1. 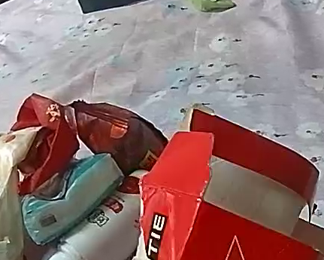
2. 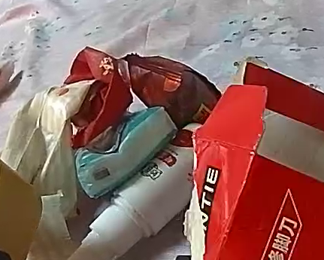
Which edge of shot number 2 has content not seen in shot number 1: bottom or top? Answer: bottom
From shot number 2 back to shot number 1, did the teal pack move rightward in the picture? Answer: no
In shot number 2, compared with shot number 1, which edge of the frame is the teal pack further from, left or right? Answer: left
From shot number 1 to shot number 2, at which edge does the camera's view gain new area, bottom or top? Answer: bottom
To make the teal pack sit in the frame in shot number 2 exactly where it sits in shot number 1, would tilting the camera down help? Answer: no
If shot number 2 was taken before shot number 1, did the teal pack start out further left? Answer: no
